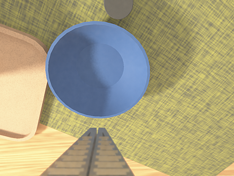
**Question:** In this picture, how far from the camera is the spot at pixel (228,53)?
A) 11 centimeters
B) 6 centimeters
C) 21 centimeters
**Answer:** C

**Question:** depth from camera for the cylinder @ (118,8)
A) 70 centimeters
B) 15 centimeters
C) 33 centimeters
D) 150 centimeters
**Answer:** B

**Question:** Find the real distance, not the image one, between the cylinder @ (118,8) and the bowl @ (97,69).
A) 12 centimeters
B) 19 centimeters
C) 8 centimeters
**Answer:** C

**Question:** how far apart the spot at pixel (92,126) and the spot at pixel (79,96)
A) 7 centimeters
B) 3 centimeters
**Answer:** A

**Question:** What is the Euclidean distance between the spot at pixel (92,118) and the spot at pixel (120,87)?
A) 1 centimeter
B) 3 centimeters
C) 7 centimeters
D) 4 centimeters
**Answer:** C

